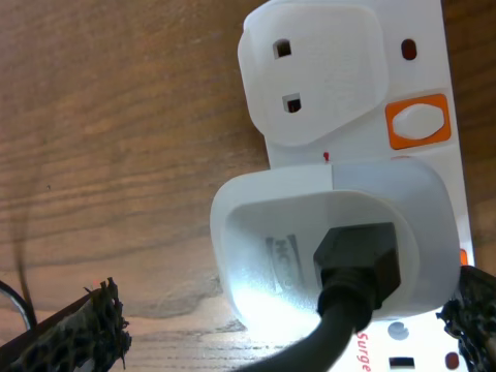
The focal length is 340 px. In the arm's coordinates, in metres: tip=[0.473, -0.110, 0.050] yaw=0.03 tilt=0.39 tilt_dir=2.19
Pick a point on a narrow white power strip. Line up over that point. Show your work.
Narrow white power strip: at (342, 58)
Where the gripper would land: (272, 304)
Error right in the picture ~ 0.017 m
Error up in the picture ~ 0.074 m
Picture right, in the arm's axes = (cos(yaw), sin(yaw)) = (cos(0.03), sin(0.03)) = (1.000, 0.030)
Picture up, in the arm's axes = (-sin(yaw), cos(yaw)) = (-0.030, 1.000)
Move = error right * picture right + error up * picture up = 0.017 * (1.000, 0.030) + 0.074 * (-0.030, 1.000) = (0.015, 0.075) m
Target = tip + move = (0.473, -0.110) + (0.015, 0.075) = (0.488, -0.035) m
Length of the move = sqrt(0.015**2 + 0.075**2) = 0.076 m
Already lined up (within 0.02 m)? 0.076 >= 0.02, so no
